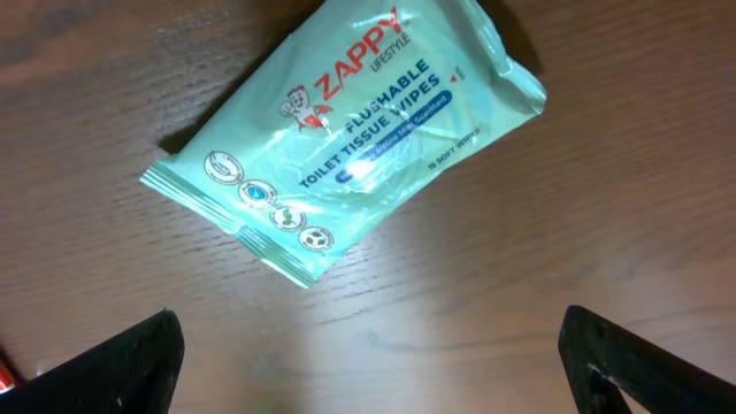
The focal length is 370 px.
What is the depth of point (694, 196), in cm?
18.9
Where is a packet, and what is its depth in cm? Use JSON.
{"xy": [389, 90], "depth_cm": 11.9}
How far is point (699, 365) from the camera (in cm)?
29.7
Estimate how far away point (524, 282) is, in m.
0.217
